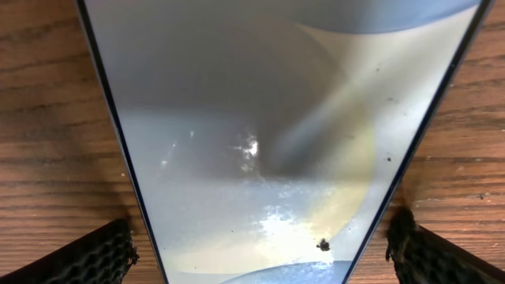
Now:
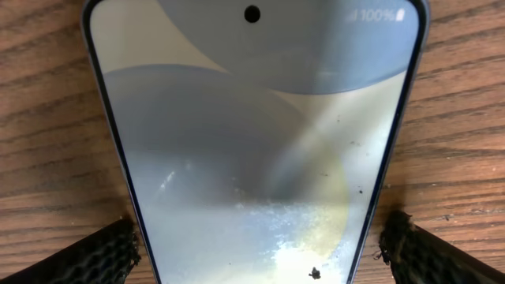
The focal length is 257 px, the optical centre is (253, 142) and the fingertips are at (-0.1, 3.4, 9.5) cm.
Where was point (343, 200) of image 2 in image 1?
[367, 168]
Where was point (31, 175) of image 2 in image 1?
[18, 120]
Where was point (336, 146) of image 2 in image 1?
[370, 102]
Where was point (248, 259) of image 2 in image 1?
[250, 227]
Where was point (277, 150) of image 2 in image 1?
[299, 105]
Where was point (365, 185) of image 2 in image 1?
[395, 152]
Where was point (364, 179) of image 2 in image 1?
[395, 144]
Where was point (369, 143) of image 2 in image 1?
[410, 101]
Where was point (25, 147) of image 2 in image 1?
[9, 85]
